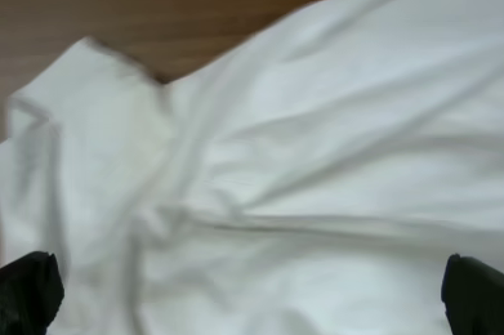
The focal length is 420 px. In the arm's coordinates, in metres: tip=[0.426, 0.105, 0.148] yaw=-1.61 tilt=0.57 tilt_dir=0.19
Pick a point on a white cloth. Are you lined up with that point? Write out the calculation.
White cloth: pixel (253, 199)
Where the gripper would land: (290, 211)
Gap right in the picture ≈ -0.022 m
Gap up in the picture ≈ 0.006 m
Picture right, in the arm's axes = (cos(yaw), sin(yaw)) = (cos(-1.61), sin(-1.61)) = (-0.039, -0.999)
Picture up, in the arm's axes = (-sin(yaw), cos(yaw)) = (0.999, -0.039)
Move = gap right · picture right + gap up · picture up = -0.022 · (-0.039, -0.999) + 0.006 · (0.999, -0.039) = (0.007, 0.022) m
Target = tip + move = (0.426, 0.105) + (0.007, 0.022) = (0.433, 0.127) m
Distance to move = √(0.007² + 0.022²) = 0.023 m
Lined up (within 0.02 m)? 0.023 ≥ 0.02, so no
